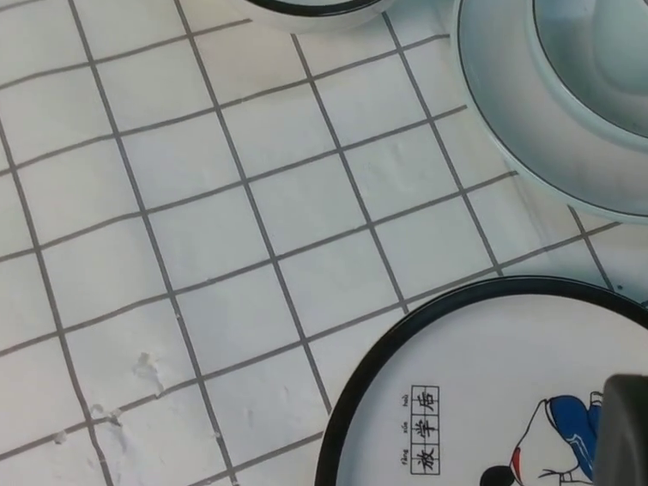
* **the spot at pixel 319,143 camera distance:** 37.0 centimetres.
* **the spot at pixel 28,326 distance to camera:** 34.0 centimetres.
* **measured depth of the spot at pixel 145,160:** 36.3 centimetres.
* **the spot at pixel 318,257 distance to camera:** 35.5 centimetres.
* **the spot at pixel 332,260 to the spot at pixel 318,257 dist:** 0.6 centimetres.
